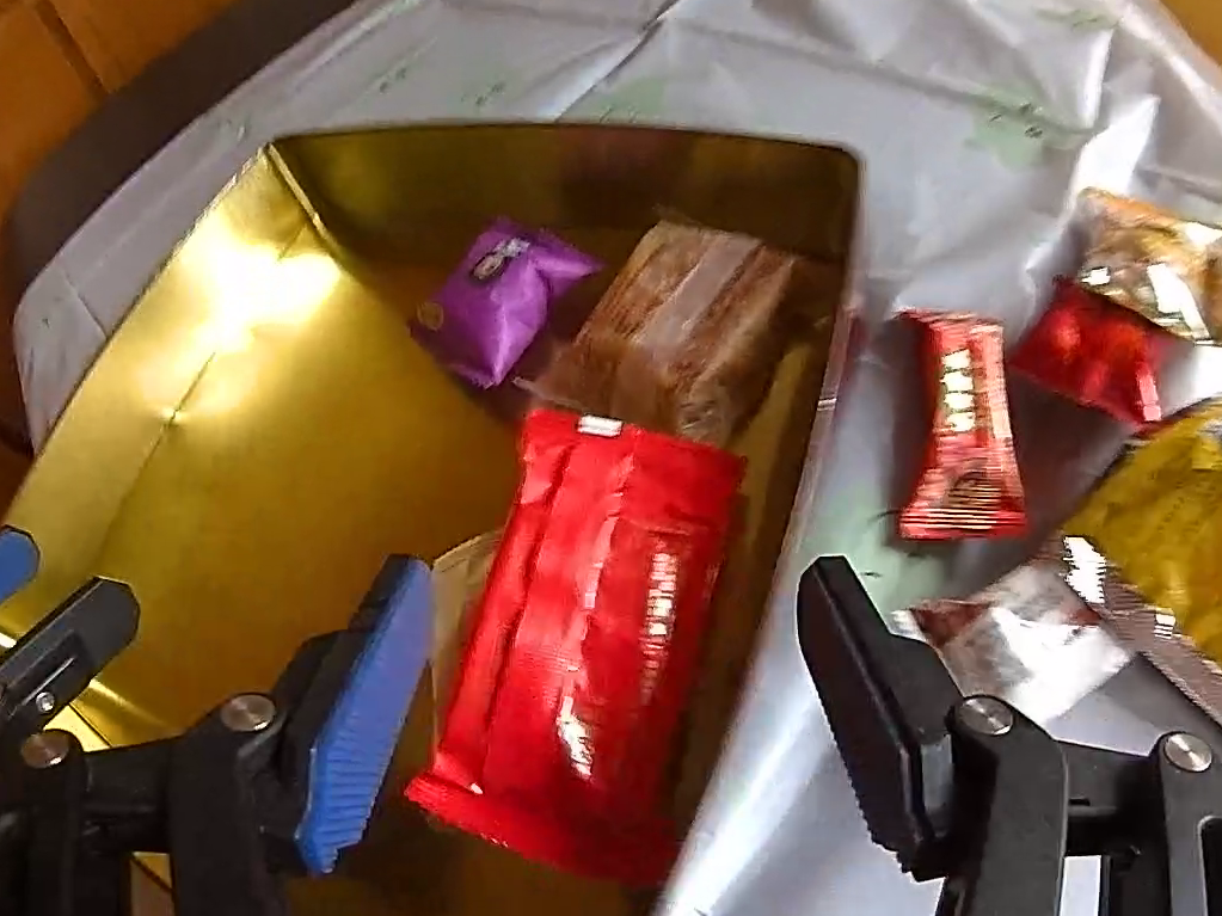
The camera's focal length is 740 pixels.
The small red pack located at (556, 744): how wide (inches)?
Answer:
Roughly 2 inches.
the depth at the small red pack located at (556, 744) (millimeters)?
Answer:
Roughly 152 millimeters from the viewpoint.
